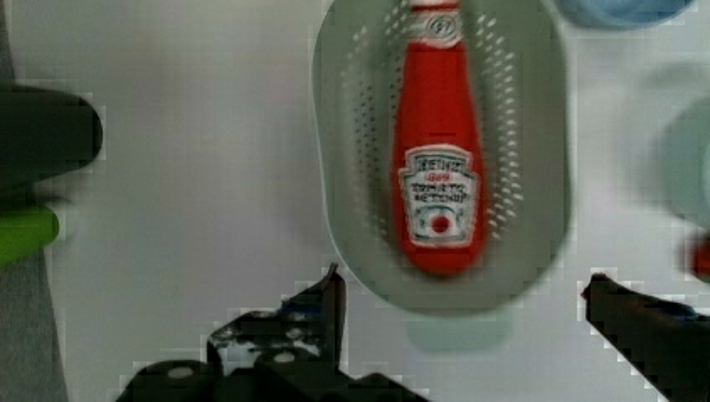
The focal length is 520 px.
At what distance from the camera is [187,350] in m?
0.429

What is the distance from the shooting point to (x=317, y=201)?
432 mm

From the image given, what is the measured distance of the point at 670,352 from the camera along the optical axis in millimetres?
125

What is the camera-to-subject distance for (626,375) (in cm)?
41.9

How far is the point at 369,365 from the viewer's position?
0.425 metres

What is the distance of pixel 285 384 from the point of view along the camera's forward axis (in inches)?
3.67

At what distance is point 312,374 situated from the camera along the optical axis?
96 mm

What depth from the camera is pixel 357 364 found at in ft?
1.393
